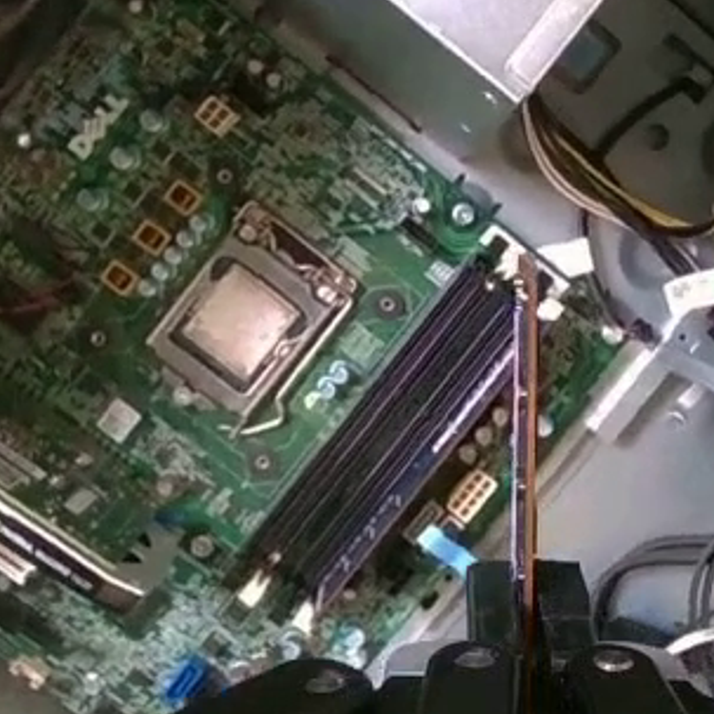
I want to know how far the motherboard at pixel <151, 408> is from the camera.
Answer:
Its depth is about 34.2 centimeters.
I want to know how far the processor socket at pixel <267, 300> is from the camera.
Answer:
Its depth is about 33.7 centimeters.
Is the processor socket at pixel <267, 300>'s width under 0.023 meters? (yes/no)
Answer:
No
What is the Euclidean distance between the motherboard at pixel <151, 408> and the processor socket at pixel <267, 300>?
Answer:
The distance is about 5.9 centimeters.
